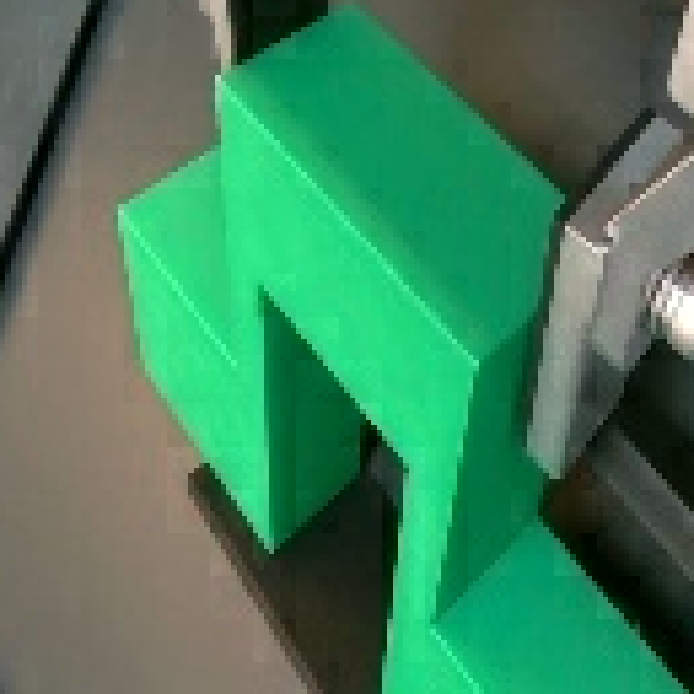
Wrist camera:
Prompt: depth check: pixel (x=223, y=400) vs pixel (x=379, y=352), which is farther
[A] pixel (x=379, y=352)
[B] pixel (x=223, y=400)
Response: [B] pixel (x=223, y=400)

Prompt: depth check: pixel (x=29, y=605) vs pixel (x=546, y=190), which is farther
[A] pixel (x=546, y=190)
[B] pixel (x=29, y=605)
Response: [B] pixel (x=29, y=605)

Prompt: depth check: pixel (x=615, y=293) vs pixel (x=390, y=239), which is farther
[A] pixel (x=390, y=239)
[B] pixel (x=615, y=293)
Response: [A] pixel (x=390, y=239)

Prompt: Check whether the distance from the camera to pixel (x=287, y=476) is below 300 millimetres.
[A] No
[B] Yes
Response: [B] Yes

Prompt: Give the 3D distance separating pixel (x=29, y=605) and pixel (x=615, y=293).
[A] 280 millimetres
[B] 185 millimetres
Response: [A] 280 millimetres

Prompt: So how far is pixel (x=223, y=400) from pixel (x=390, y=239)?
[A] 156 millimetres
[B] 79 millimetres
[C] 20 millimetres
[D] 40 millimetres
Response: [B] 79 millimetres

Prompt: What distance is there between pixel (x=287, y=476) and pixel (x=546, y=190)?
[A] 364 millimetres
[B] 86 millimetres
[C] 42 millimetres
[D] 177 millimetres
Response: [B] 86 millimetres

